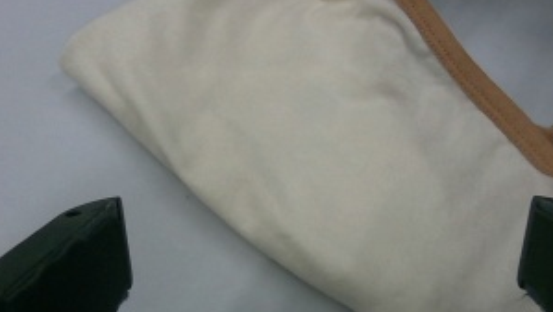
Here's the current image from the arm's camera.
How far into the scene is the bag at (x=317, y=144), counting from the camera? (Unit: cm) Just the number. 17.2
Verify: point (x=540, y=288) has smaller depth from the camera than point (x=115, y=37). Yes.
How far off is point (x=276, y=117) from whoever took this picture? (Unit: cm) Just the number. 18.1
